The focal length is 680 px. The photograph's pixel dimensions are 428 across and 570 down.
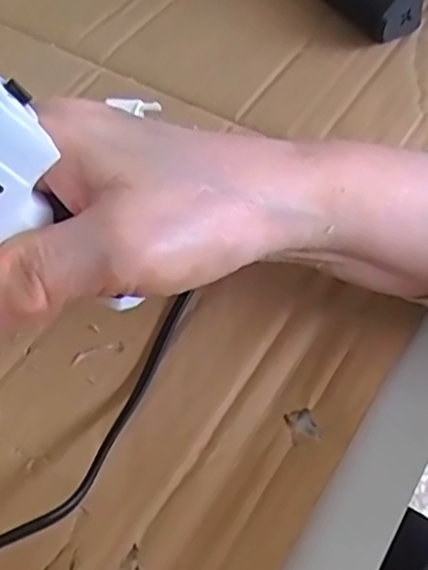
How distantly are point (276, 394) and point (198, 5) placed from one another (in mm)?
302

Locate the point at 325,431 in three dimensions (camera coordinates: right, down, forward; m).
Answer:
(0.042, 0.055, 0.256)

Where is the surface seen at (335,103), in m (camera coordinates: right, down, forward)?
(0.066, -0.098, 0.362)

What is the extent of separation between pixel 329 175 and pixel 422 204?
0.124 feet

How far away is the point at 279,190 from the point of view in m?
0.208

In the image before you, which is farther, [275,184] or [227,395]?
[227,395]

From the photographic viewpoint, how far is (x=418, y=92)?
1.209 feet

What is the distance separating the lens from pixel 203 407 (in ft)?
0.888

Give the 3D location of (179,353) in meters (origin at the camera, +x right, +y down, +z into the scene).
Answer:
(-0.014, 0.028, 0.281)

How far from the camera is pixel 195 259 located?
192 millimetres

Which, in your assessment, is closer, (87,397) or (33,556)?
(33,556)

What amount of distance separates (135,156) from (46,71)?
0.778 ft

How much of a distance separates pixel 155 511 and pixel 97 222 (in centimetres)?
11.8

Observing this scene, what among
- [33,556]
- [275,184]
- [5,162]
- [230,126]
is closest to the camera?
[5,162]

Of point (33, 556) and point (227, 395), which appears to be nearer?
point (33, 556)

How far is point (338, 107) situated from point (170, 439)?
7.89 inches

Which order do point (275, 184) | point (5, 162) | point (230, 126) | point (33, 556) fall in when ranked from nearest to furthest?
point (5, 162)
point (275, 184)
point (33, 556)
point (230, 126)

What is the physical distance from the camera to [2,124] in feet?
0.549

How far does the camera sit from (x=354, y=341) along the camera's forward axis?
0.275 m

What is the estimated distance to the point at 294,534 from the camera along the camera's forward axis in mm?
236

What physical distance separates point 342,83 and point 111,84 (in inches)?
5.08

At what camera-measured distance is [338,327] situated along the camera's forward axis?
280mm

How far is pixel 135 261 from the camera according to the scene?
0.185m
